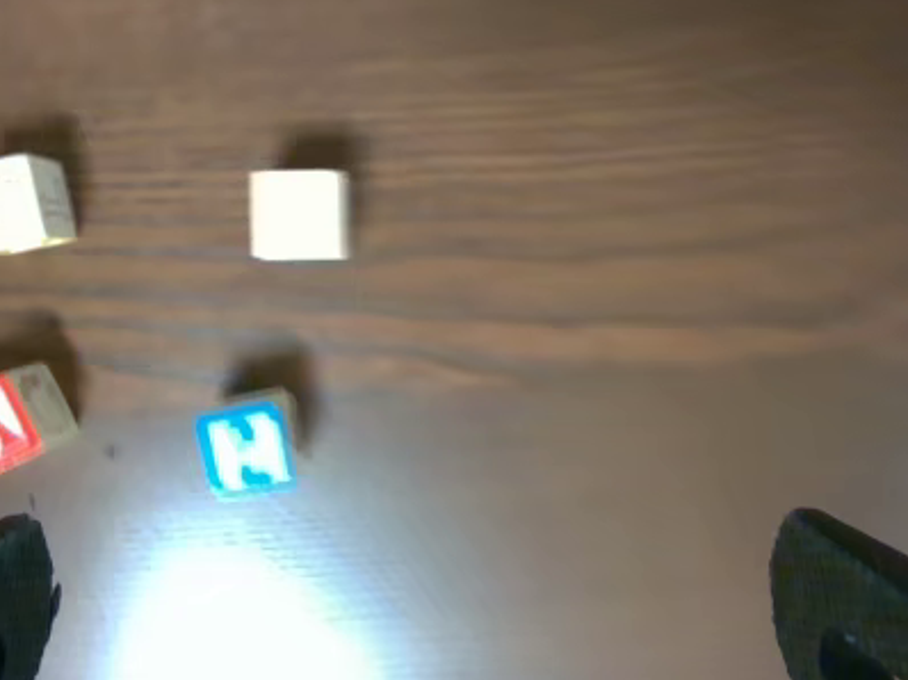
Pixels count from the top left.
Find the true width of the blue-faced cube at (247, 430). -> The blue-faced cube at (247, 430): about 0.03 m.
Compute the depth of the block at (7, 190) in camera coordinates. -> About 0.26 m from the camera.
